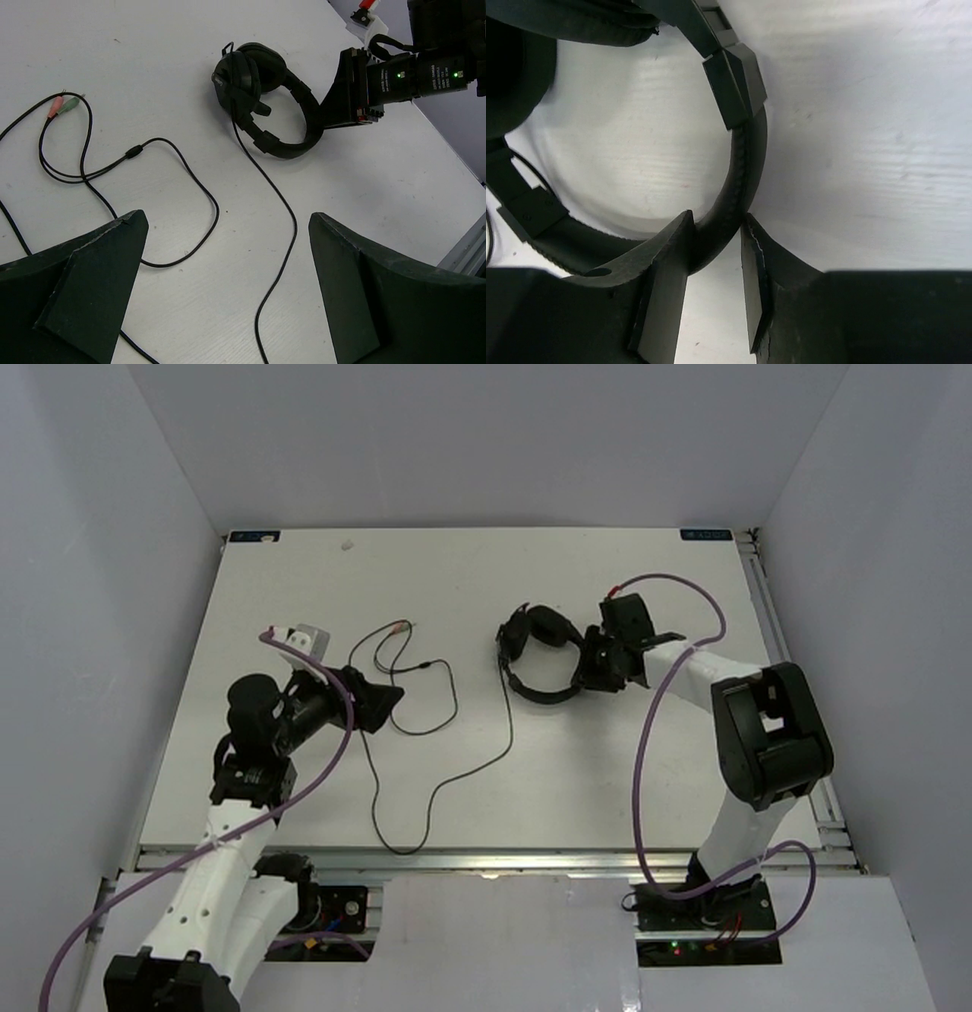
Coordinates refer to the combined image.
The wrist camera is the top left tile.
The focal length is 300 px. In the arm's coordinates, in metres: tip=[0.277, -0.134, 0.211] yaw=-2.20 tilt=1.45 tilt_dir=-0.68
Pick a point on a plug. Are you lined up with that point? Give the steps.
Plug: at (63, 107)
Spot straight below the gripper: (161, 294)
Gap right in the image ~ -0.146 m
Gap up in the image ~ 0.197 m
Image right, in the arm's axes = (cos(yaw), sin(yaw)) = (cos(-2.20), sin(-2.20)) = (-0.589, -0.808)
Image up, in the arm's axes = (-sin(yaw), cos(yaw)) = (0.808, -0.589)
Move = gap right * image right + gap up * image up = -0.146 * (-0.589, -0.808) + 0.197 * (0.808, -0.589) = (0.245, 0.002) m
Target = tip + move = (0.277, -0.134) + (0.245, 0.002) = (0.522, -0.132) m
Distance to move = sqrt(0.245**2 + 0.002**2) = 0.245 m
Lined up (within 0.02 m)? 0.245 >= 0.02, so no
